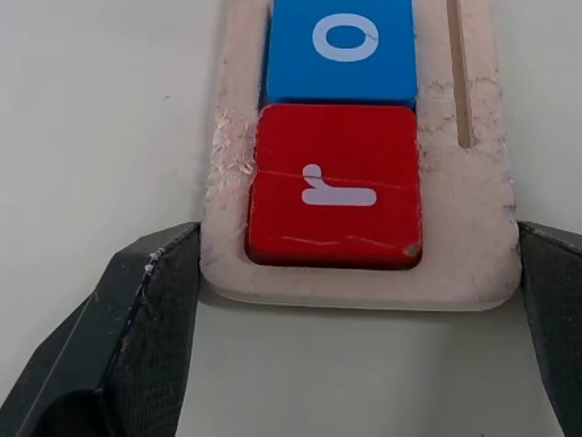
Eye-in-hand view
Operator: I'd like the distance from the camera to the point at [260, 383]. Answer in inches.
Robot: Its depth is about 3.7 inches.
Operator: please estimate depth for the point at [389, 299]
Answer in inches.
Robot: It's 3.6 inches away.
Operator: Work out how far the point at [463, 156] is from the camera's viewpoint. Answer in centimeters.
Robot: About 10.1 centimeters from the camera.
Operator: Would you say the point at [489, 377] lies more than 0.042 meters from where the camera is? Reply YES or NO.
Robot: YES.
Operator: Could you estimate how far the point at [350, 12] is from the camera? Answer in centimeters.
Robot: 11.0 centimeters from the camera.
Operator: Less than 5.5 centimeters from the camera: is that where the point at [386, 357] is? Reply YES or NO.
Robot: NO.
